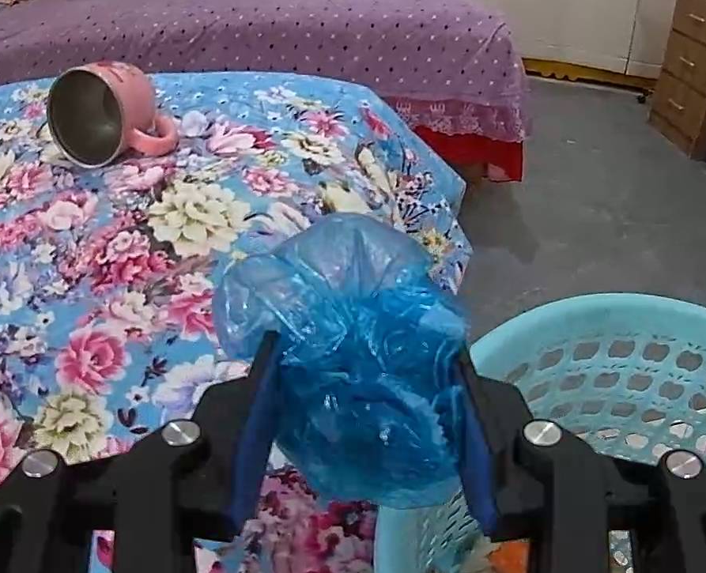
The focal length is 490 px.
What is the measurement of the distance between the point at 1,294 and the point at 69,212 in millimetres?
80

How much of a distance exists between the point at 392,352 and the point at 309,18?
3.177 feet

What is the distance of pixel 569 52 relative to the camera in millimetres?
2163

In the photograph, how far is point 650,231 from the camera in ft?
3.911

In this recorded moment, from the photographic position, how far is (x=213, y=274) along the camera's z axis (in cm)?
24.2

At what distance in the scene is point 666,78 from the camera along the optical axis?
5.553ft

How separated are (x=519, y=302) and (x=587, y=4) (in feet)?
6.454

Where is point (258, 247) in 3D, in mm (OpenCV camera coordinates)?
(-49, -20, 251)

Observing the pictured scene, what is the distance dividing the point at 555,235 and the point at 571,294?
22.9 cm

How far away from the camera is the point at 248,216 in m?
0.269

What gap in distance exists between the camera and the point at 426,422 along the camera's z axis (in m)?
0.101

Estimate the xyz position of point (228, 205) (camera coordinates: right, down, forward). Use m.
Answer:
(-0.073, -0.046, 0.276)

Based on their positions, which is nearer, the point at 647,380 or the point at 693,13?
the point at 647,380

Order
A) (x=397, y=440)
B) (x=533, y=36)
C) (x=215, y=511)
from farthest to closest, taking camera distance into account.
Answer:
(x=533, y=36) → (x=397, y=440) → (x=215, y=511)

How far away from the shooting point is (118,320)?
0.214 m

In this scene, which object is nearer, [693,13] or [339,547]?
[339,547]

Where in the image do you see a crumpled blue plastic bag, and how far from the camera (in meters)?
(350,352), 0.107 meters

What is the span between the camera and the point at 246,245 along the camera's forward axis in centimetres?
25.3
